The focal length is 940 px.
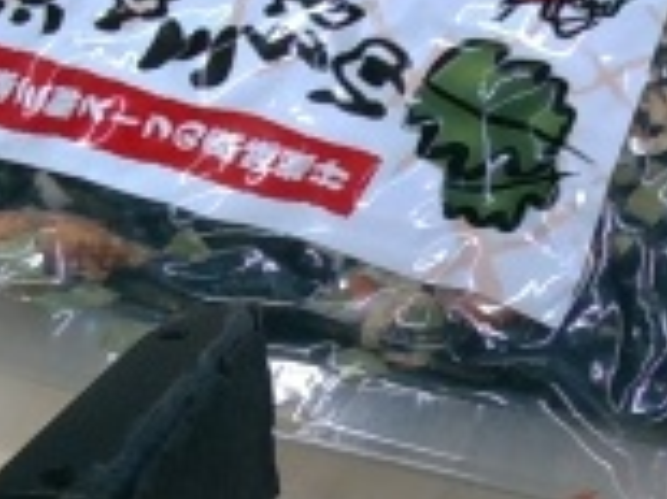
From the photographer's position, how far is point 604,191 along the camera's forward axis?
13.9 centimetres

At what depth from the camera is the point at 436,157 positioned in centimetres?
14.6

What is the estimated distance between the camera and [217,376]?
86 millimetres

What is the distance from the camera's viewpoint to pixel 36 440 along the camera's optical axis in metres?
0.08

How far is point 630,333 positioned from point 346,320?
0.04 m

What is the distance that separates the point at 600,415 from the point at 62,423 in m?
0.07

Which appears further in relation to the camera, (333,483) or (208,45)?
(208,45)

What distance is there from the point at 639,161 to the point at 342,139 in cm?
4.7

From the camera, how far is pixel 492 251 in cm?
13.6

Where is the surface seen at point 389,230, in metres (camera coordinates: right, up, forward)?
(0.009, 0.003, 0.140)

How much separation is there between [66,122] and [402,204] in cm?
5.5

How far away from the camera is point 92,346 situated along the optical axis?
0.503 ft

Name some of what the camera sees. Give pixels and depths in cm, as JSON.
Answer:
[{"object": "bag", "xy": [329, 109], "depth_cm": 15.4}]

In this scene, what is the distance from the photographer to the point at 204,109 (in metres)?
0.16

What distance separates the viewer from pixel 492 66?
155 mm

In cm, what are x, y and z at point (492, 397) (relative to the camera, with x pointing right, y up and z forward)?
(2.2, -2.1, 12.8)

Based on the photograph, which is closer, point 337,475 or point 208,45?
point 337,475
